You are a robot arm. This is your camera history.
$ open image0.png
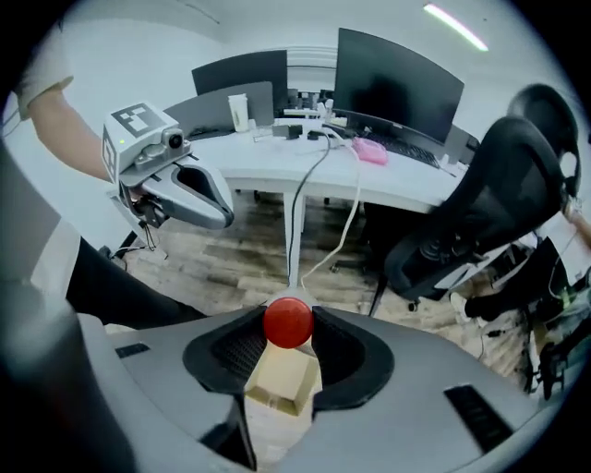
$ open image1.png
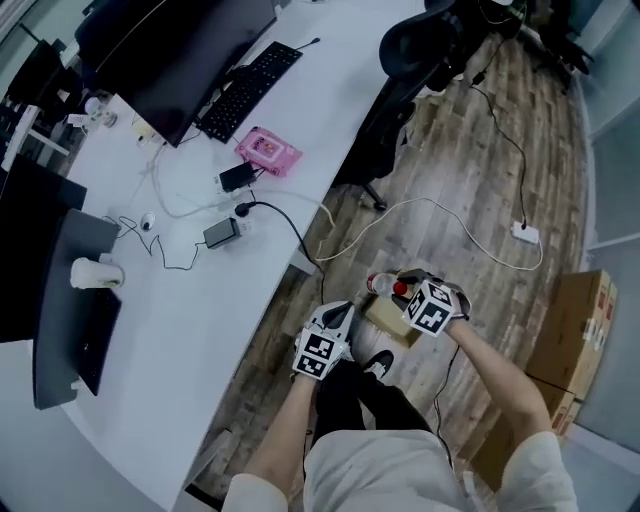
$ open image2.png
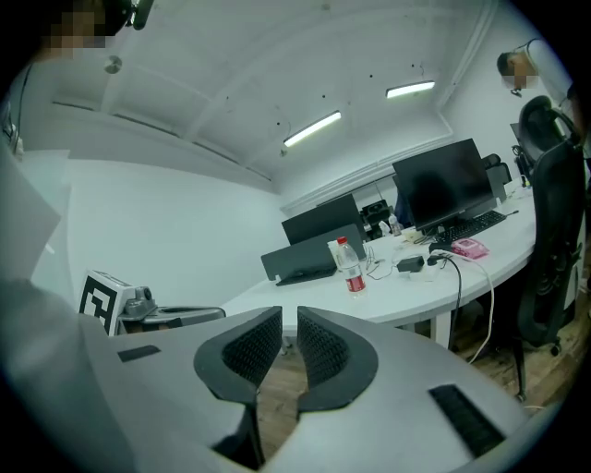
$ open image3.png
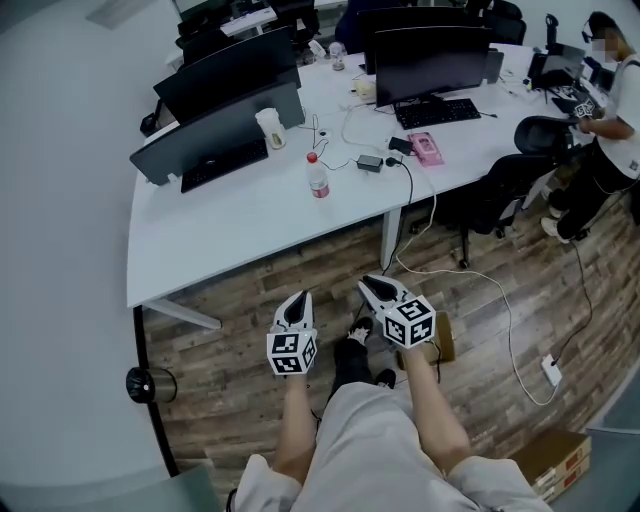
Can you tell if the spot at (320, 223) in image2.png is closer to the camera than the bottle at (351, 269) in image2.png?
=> No.
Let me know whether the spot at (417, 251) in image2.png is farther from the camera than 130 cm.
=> No.
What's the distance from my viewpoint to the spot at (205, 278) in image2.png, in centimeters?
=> I'd estimate 154.5 cm.
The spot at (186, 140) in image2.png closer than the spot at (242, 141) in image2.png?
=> Yes.
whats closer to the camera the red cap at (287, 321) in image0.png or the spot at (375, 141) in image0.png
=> That would be the red cap at (287, 321) in image0.png.
